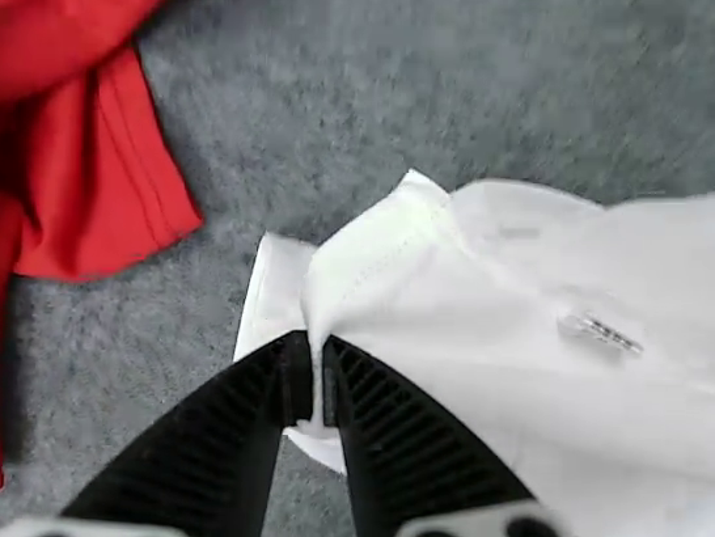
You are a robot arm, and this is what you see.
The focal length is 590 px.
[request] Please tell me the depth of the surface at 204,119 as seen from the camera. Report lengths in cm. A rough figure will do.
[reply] Looks like 21cm.
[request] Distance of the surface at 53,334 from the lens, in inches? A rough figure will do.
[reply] Close to 9in.
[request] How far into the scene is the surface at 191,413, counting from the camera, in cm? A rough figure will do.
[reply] Somewhere near 10cm.
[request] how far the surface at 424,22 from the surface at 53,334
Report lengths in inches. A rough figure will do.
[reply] I'd say 7in.
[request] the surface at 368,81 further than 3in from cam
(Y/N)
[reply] Y
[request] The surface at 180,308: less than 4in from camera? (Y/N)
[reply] N
